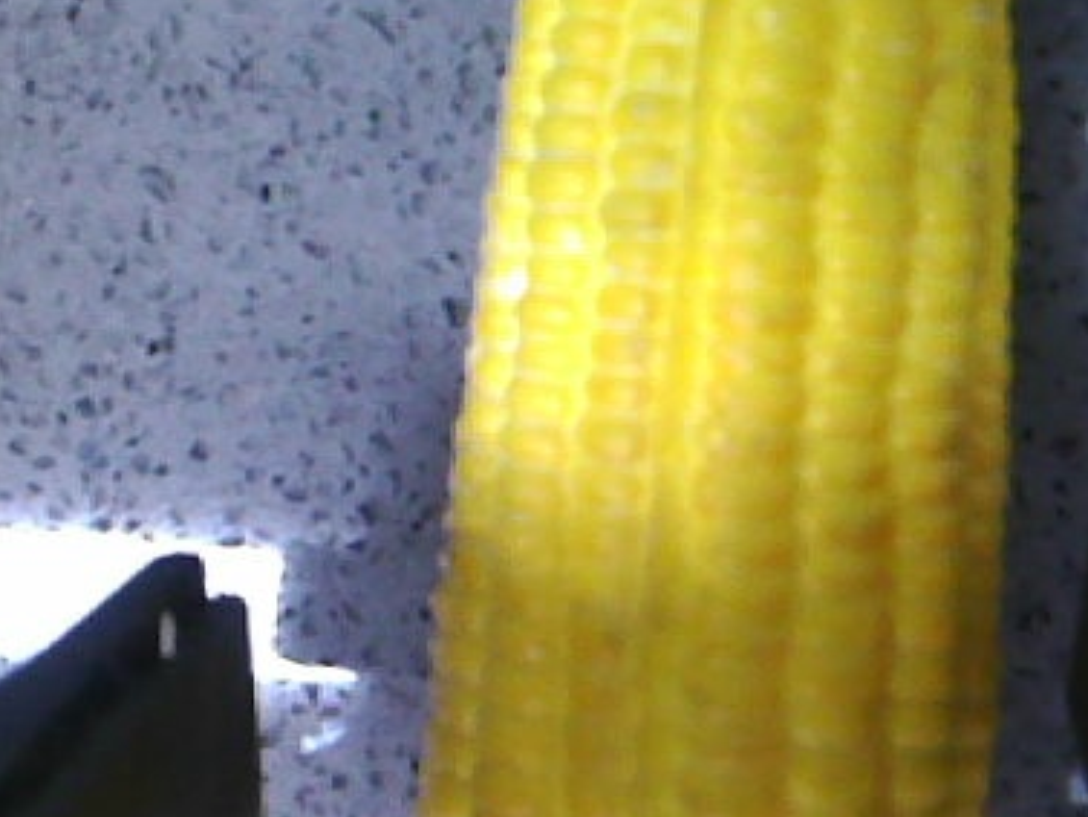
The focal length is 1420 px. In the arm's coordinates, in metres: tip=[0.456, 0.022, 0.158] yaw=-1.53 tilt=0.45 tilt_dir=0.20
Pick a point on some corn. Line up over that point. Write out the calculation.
Corn: at (717, 691)
Spot straight below the gripper: (665, 645)
Error right in the picture ≈ 0.004 m
Error up in the picture ≈ -0.003 m
Picture right, in the arm's axes = (cos(yaw), sin(yaw)) = (cos(-1.53), sin(-1.53)) = (0.041, -0.999)
Picture up, in the arm's axes = (-sin(yaw), cos(yaw)) = (0.999, 0.041)
Move = error right · picture right + error up · picture up = 0.004 · (0.041, -0.999) + (-0.003) · (0.999, 0.041) = (-0.003, -0.004) m
Target = tip + move = (0.456, 0.022) + (-0.003, -0.004) = (0.453, 0.018) m
Distance to move = √((-0.003)² + (-0.004)²) = 0.005 m
Lined up before moving (within 0.02 m)? 0.005 < 0.02, so yes
